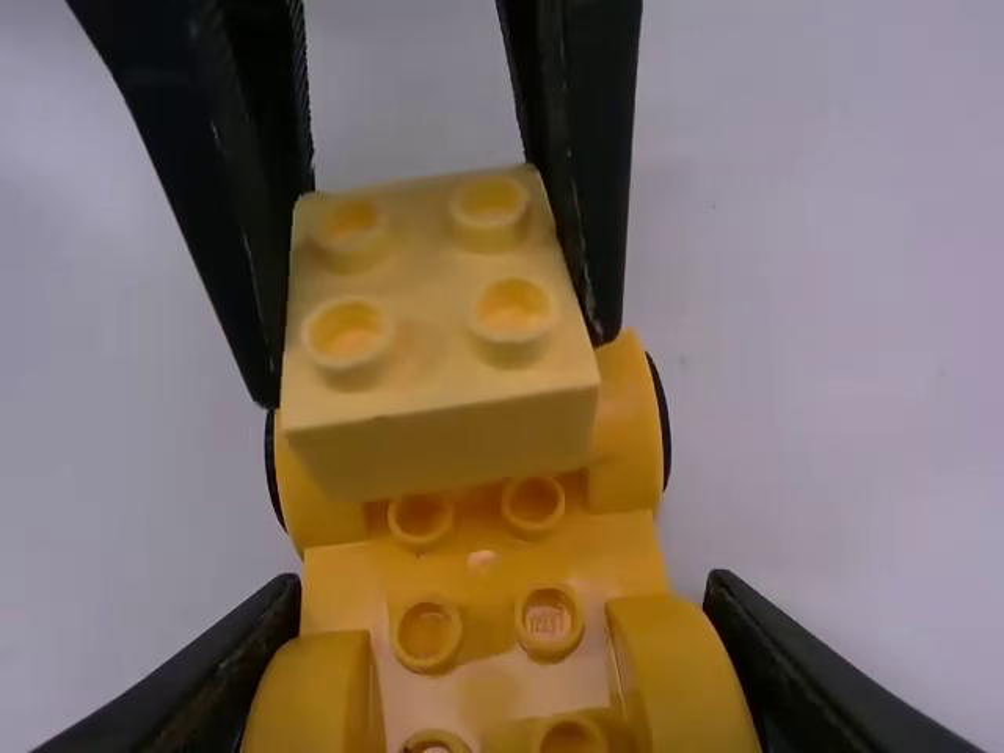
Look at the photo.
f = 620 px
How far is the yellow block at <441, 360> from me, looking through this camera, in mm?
~66 millimetres

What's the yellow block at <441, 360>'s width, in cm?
~3.3 centimetres

